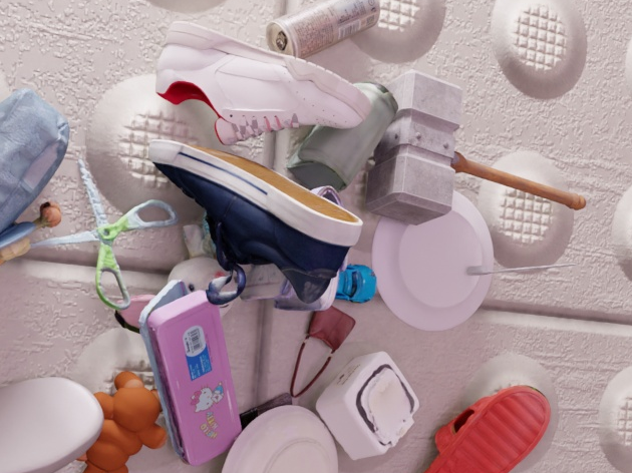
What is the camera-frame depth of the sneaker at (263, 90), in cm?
100.2
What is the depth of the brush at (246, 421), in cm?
107.9
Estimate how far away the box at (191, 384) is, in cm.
97.2
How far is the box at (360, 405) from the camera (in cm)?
110.3
